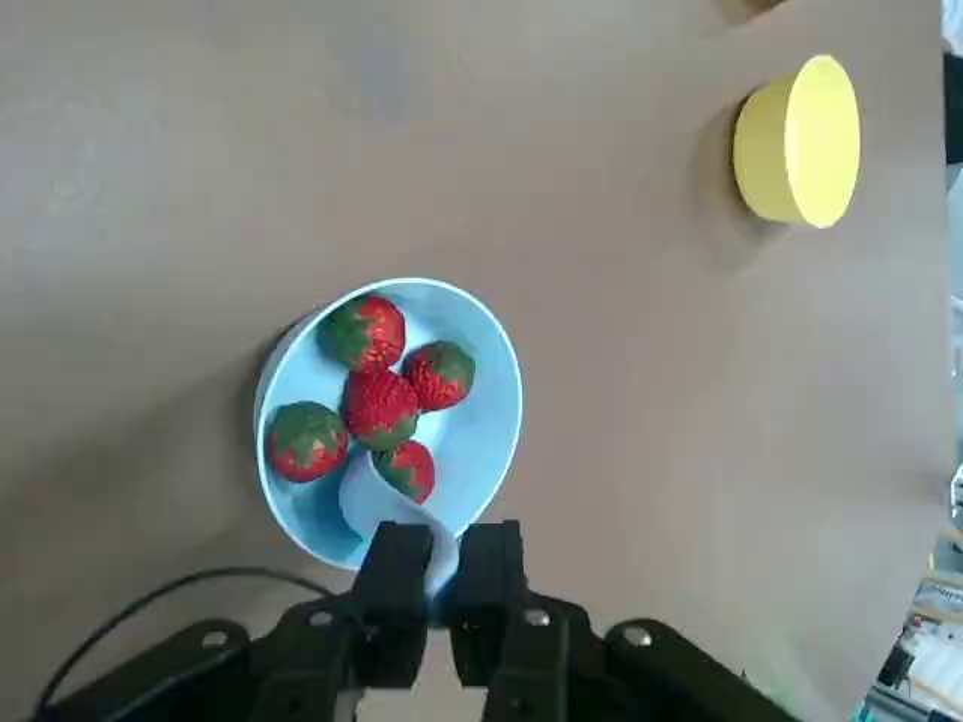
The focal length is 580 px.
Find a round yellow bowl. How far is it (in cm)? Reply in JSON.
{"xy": [780, 158], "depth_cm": 38.9}
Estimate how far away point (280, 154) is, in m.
0.237
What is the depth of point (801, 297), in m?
0.521
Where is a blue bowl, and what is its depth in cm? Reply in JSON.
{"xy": [470, 436], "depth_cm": 27.9}
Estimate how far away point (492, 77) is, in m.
0.295
